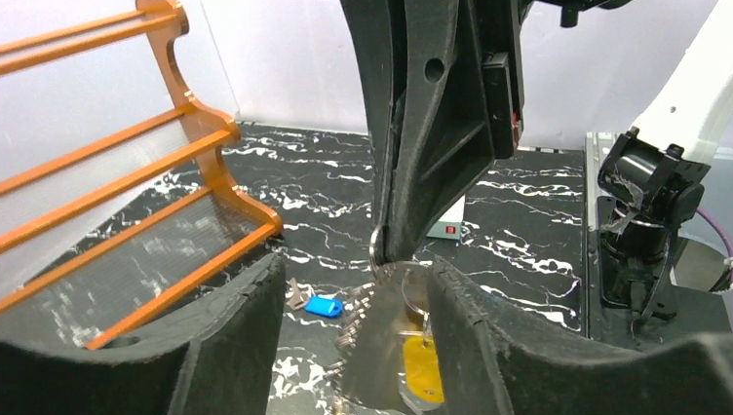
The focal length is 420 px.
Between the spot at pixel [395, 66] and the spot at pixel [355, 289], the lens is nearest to the spot at pixel [395, 66].
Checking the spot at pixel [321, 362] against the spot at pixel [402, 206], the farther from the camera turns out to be the spot at pixel [321, 362].
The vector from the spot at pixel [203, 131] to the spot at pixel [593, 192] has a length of 560 mm.
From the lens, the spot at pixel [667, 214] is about 428 mm away.
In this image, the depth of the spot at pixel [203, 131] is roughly 572 mm.
